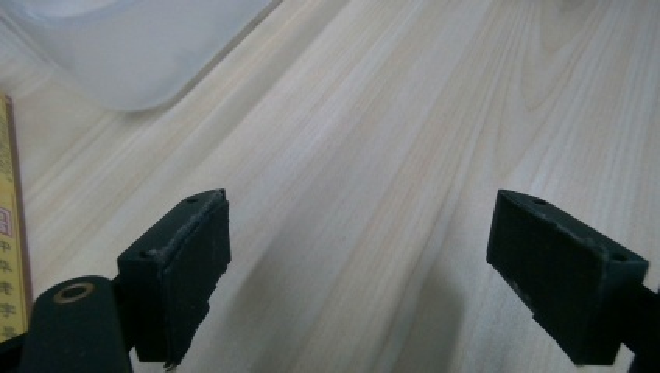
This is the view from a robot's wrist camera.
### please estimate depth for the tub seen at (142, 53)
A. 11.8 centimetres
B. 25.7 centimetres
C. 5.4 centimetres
A

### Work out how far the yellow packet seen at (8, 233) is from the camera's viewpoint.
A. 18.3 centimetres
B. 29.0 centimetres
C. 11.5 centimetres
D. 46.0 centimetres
C

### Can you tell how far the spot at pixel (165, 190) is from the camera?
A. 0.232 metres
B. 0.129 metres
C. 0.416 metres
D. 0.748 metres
B

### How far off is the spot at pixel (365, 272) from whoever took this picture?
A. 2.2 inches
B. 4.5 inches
B

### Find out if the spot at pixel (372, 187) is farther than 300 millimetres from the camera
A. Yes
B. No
B

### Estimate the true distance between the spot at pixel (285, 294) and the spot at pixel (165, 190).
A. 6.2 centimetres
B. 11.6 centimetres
A

